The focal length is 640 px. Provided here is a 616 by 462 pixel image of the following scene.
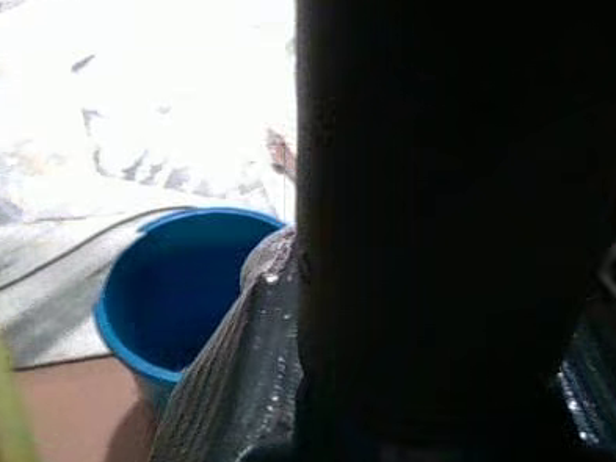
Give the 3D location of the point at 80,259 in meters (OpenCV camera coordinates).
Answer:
(-0.396, 0.049, 1.127)

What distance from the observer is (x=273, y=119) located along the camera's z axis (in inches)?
55.72

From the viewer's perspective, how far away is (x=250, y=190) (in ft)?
4.140

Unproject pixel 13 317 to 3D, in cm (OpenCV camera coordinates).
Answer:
(-46.9, 13.7, 103.5)

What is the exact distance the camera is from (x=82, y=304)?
1.058m

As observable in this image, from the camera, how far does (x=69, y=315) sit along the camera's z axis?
3.419 ft

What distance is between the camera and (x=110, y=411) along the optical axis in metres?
0.932

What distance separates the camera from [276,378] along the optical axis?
0.062 m

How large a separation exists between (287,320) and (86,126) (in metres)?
1.419

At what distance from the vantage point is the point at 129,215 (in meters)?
1.204

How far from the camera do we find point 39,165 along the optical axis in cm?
129.1

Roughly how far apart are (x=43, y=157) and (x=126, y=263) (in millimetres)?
625

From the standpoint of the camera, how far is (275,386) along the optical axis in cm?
6.2

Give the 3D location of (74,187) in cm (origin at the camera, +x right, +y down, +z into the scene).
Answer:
(-45.3, -8.6, 125.2)
